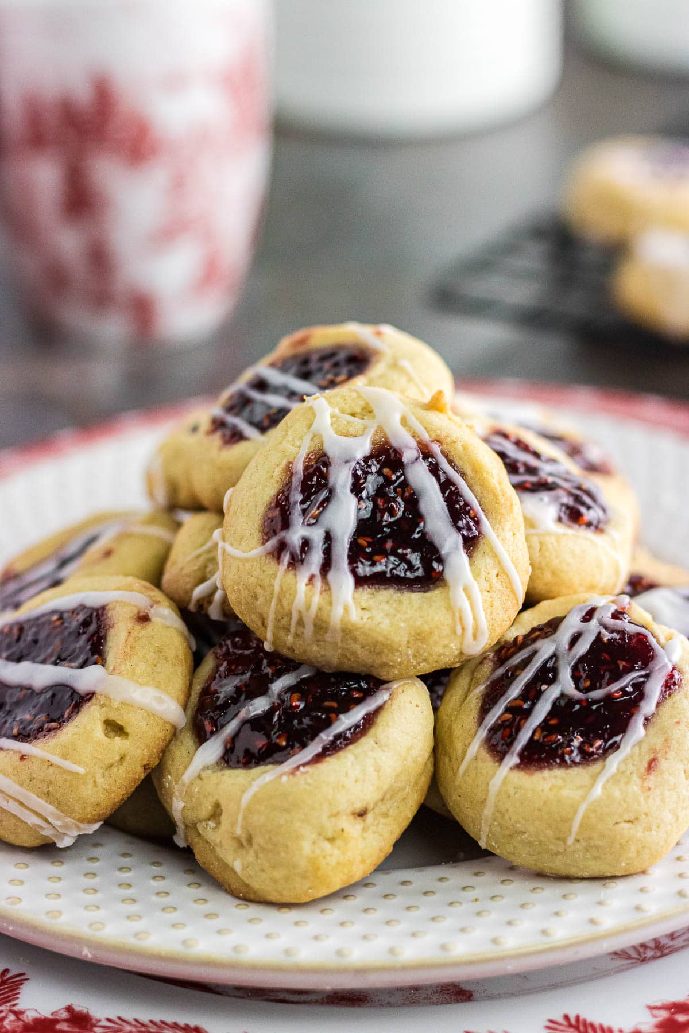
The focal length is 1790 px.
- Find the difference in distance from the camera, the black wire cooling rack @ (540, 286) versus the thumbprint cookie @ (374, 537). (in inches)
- 12 inches
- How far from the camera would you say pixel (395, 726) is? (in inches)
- 11 inches
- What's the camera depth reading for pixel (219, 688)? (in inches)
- 11 inches
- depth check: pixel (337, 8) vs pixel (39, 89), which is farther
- pixel (337, 8)
